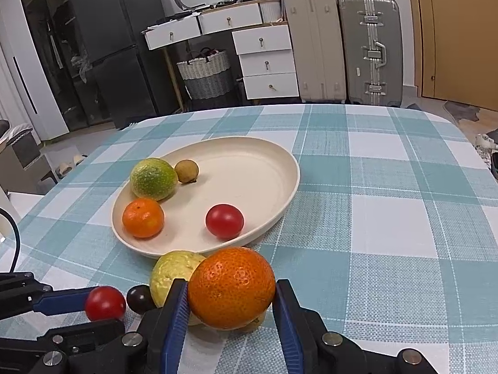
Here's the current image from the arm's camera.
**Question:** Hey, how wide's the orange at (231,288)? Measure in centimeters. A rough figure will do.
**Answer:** 4 centimeters

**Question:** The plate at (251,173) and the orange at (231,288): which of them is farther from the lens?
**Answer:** the plate

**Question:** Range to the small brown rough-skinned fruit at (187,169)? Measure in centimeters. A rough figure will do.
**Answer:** 31 centimeters

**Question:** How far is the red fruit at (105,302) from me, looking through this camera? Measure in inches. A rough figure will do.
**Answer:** 7 inches

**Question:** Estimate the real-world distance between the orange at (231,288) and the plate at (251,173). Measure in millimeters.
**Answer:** 217 millimeters

